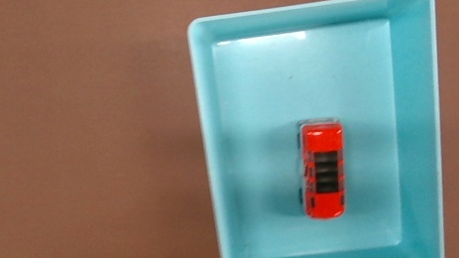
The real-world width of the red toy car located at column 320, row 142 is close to 45mm.
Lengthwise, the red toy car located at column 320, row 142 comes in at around 116mm.
